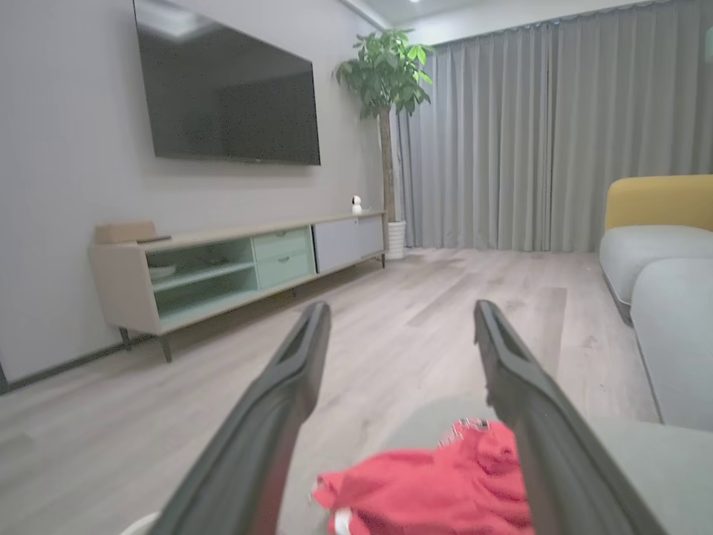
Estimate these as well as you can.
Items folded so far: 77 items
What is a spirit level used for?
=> It is used to check whether a surface is perfectly horizontal or vertical.
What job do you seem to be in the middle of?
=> I seem to be about to pick up or handle the crumpled red cloth.
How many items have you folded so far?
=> 77 items
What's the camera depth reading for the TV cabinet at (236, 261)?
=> Maybe 2.01 m.
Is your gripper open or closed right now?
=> My gripper is open, with a gap between its two fingers.
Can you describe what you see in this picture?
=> I see a living room with a wall-mounted screen above a long low cabinet, a tall potted plant, grey curtains and a grey and yellow sofa, with red fabric lying on a surface near my gripper's two dark fingers.
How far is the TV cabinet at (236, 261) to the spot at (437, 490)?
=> The distance is about 1.86 m.
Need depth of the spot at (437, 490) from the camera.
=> I'd say 0.29 m.
